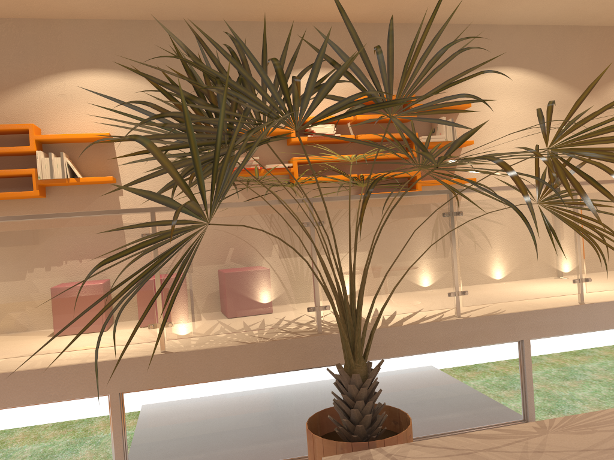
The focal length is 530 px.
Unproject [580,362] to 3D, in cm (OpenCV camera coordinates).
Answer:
(202, 97, 392)

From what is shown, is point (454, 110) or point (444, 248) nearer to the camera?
point (454, 110)

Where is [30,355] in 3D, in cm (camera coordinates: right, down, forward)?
(-162, 73, 311)

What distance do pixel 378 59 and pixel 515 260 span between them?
86.6 inches

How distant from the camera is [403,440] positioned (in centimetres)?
271

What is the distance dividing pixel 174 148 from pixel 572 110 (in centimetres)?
182

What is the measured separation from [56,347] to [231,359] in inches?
40.7

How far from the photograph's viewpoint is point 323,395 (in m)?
3.49

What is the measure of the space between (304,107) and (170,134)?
2.22 ft

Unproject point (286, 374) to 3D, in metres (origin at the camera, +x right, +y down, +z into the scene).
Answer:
(-0.13, 0.94, 3.44)

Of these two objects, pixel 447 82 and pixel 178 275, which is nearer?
pixel 178 275

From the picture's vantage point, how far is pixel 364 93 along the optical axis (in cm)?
183

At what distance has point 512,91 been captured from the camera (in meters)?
5.39

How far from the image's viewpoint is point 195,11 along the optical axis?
4529 millimetres

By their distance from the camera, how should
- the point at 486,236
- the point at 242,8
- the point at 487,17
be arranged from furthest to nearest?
the point at 487,17
the point at 242,8
the point at 486,236

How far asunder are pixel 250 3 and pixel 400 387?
328 centimetres

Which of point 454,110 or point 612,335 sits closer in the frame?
point 454,110

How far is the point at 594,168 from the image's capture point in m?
5.60

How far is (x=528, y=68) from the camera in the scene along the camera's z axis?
5.43 meters

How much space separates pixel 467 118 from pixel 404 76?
3.24 meters

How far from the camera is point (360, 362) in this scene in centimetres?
281

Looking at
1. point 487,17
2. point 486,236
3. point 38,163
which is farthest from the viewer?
point 487,17

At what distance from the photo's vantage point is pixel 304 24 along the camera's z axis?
493cm
